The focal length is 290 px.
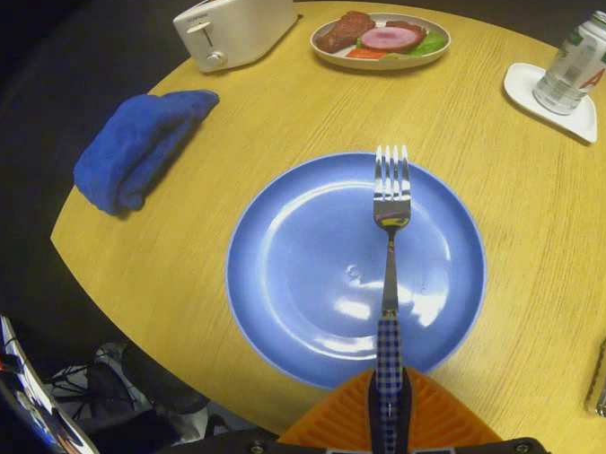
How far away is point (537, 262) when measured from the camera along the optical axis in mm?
201

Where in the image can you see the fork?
[391,220]

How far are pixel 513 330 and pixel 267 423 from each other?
0.24m

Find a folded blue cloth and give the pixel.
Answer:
[140, 148]

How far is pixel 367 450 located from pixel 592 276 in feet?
0.93

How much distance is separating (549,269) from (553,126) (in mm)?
226

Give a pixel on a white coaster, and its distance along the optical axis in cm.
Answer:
[524, 86], 28.3 cm

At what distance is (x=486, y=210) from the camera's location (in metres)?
0.24

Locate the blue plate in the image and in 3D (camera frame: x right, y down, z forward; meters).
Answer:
(301,274), at (-0.002, 0.045, 0.245)

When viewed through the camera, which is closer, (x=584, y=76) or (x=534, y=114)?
(x=584, y=76)

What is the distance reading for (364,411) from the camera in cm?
8.7

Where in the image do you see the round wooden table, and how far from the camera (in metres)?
[557, 254], 0.197 metres

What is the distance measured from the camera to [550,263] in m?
0.20

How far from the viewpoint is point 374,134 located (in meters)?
0.30

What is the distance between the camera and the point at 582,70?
0.547 feet

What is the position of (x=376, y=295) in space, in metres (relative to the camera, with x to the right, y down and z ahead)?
(0.058, 0.064, 0.226)

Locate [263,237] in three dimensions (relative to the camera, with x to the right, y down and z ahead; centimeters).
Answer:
(-3.5, 1.0, 25.9)

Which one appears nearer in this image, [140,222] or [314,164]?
[314,164]

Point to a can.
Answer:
(579,62)

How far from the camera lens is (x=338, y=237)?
9.85 inches

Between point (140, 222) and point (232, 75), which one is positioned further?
point (232, 75)

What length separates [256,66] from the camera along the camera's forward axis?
0.41 metres

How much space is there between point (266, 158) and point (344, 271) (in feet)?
0.56
